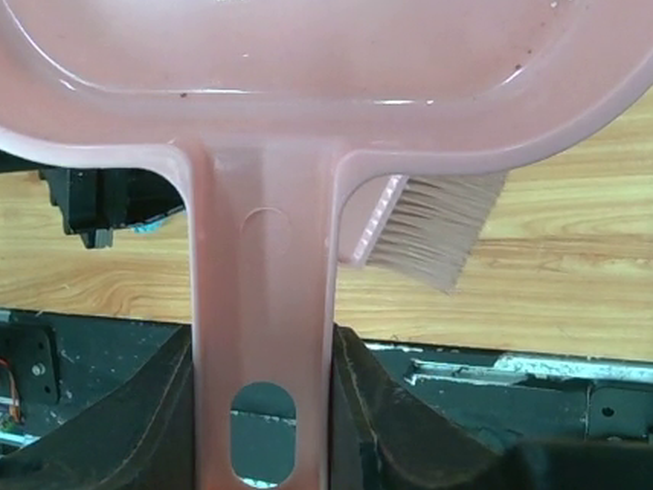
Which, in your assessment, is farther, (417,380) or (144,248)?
(144,248)

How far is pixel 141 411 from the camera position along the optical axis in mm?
91

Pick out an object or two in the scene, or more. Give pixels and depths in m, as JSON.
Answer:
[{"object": "dustpan", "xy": [278, 22], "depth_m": 0.129}]

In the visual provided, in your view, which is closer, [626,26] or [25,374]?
[626,26]

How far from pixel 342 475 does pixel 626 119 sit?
0.33 meters

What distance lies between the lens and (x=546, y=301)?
39.6 centimetres

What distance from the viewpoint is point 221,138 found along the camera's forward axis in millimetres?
114

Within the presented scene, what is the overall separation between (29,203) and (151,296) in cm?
13.6

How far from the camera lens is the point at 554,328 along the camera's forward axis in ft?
1.30

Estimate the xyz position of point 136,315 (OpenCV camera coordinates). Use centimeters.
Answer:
(-15.1, 5.6, 50.7)

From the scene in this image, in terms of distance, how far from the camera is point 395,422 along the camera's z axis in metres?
0.09

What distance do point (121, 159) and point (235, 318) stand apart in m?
0.04

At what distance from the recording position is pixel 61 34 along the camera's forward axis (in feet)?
0.42

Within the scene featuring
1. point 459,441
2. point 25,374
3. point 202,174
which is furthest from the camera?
point 25,374

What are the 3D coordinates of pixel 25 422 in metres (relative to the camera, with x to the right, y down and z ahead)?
(-0.276, 0.162, 0.571)

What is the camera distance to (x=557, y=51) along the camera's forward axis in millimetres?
129

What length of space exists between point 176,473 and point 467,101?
3.45 inches

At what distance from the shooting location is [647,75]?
0.11 meters
